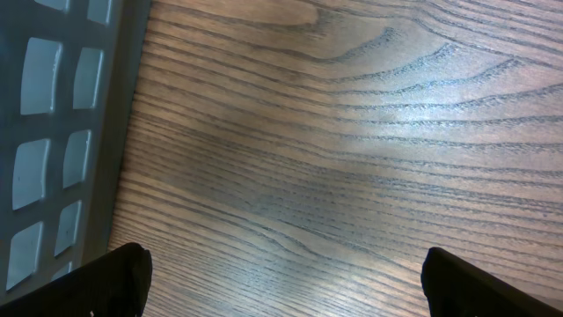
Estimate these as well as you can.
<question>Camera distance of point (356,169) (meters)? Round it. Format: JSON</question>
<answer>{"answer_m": 0.16}</answer>
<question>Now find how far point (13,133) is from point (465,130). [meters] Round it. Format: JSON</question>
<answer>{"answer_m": 0.19}</answer>
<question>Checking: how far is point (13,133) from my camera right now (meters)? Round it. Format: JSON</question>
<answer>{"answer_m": 0.09}</answer>
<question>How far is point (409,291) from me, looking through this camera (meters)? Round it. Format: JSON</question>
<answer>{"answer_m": 0.17}</answer>
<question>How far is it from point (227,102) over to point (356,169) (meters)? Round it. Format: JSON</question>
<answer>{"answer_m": 0.08}</answer>
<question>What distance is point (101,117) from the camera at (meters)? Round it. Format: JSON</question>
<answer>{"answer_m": 0.14}</answer>
